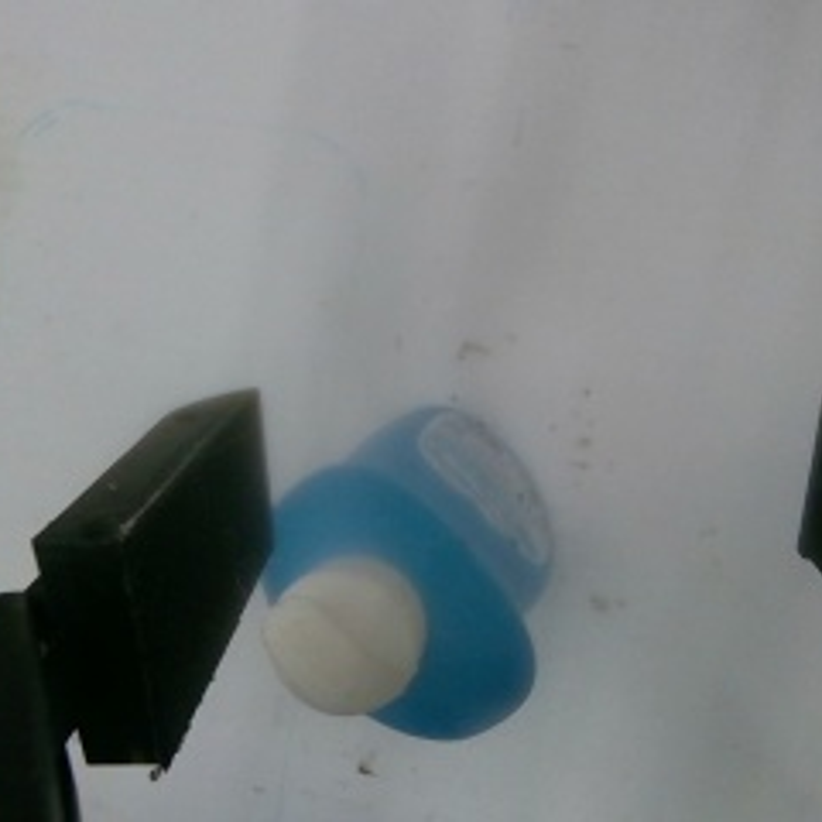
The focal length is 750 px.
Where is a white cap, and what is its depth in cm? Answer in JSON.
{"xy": [344, 631], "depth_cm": 15.0}
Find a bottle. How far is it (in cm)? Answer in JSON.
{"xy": [405, 577], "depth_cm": 16.9}
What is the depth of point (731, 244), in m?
0.316
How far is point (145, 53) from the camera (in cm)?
34.6
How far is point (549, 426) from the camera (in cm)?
33.5
